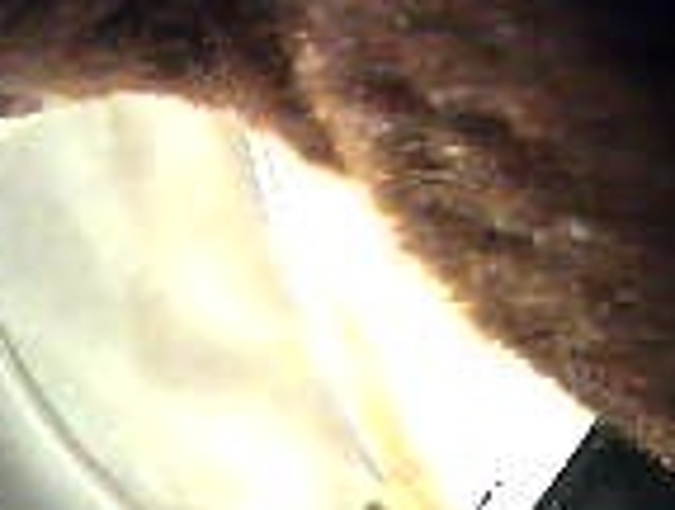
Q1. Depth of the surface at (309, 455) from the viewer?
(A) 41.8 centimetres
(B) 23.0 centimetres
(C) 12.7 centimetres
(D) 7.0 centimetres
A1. B

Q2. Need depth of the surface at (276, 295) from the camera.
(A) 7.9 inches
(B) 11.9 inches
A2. A

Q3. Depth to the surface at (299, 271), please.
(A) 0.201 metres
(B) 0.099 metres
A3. A

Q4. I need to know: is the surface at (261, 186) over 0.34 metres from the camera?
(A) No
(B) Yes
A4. A

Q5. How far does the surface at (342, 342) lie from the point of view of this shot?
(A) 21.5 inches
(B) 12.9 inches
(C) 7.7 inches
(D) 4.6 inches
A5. C

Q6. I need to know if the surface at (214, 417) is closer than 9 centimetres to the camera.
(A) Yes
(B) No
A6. B

